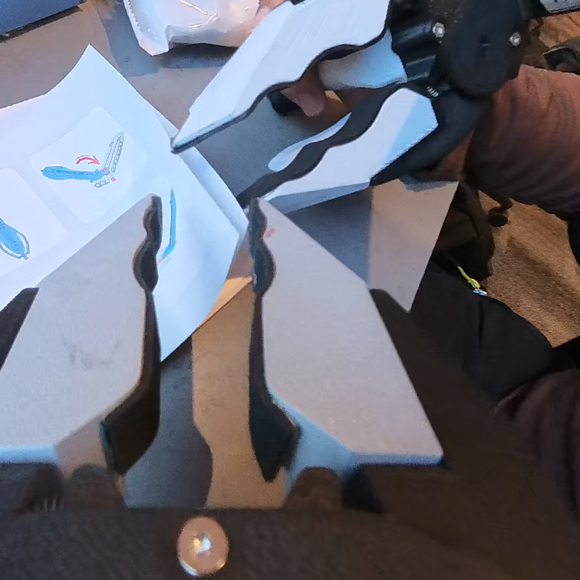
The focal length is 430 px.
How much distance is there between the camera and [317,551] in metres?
0.055

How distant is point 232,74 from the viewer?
144 mm

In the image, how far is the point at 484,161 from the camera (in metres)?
0.335

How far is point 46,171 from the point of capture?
0.550 ft

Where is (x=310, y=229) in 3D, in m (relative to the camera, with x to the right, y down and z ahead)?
(0.008, -0.035, 0.242)

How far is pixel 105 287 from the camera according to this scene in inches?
3.48

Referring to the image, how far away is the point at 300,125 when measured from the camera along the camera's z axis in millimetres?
277

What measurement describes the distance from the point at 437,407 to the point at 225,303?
0.127 m

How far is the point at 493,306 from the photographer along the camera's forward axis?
1.399 feet

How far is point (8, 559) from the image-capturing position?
47 millimetres

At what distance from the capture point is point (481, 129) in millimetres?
315

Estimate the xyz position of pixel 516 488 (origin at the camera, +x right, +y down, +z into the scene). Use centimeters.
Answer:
(2.9, 2.6, 7.0)

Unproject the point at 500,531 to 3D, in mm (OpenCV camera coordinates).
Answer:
(25, 30, 65)
